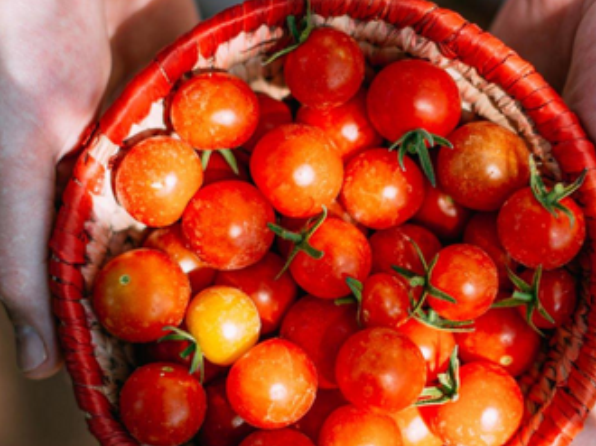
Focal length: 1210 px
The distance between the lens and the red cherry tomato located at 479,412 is 34.3 cm.
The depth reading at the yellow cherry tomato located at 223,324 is 35.0 cm.
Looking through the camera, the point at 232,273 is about 36.7 cm away.
